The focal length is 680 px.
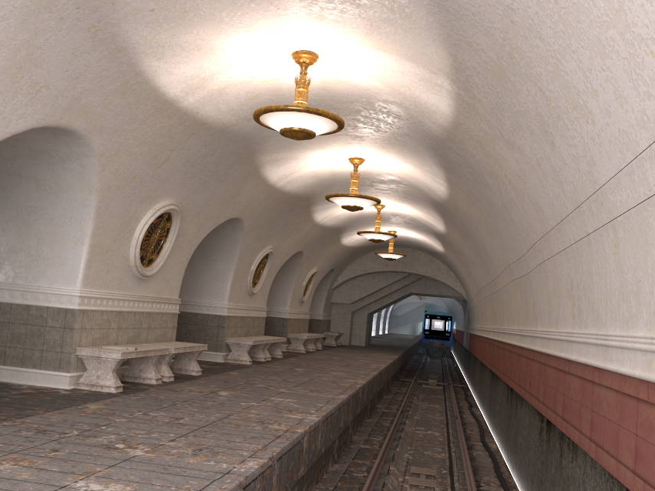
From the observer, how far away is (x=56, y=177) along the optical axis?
8115mm

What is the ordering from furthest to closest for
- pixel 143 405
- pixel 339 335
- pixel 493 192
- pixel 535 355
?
pixel 339 335
pixel 493 192
pixel 535 355
pixel 143 405

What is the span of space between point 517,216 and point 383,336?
3986 centimetres

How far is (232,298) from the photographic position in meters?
14.6

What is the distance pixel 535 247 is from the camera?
7810 millimetres

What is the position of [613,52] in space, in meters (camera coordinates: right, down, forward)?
(1.48, -1.00, 3.56)

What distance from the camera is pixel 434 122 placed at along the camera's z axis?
8452 mm

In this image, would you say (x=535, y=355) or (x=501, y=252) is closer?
(x=535, y=355)

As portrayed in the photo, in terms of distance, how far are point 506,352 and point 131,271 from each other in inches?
256

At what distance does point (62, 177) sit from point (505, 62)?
5359 millimetres

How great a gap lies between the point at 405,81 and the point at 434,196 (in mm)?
6082

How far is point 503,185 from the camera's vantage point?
8.10 m

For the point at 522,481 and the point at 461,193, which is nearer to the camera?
the point at 522,481

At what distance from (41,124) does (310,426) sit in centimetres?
406

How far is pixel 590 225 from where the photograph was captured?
5.13m

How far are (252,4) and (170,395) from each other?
479 cm

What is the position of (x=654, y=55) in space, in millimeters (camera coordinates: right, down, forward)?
(1496, -868, 3146)

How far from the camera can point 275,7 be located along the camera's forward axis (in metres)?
6.45

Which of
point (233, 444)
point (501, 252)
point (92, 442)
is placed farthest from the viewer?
point (501, 252)

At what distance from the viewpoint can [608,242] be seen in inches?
187

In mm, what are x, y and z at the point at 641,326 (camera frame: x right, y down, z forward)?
(1871, 485, 4072)

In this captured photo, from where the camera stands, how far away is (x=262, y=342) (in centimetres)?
1498
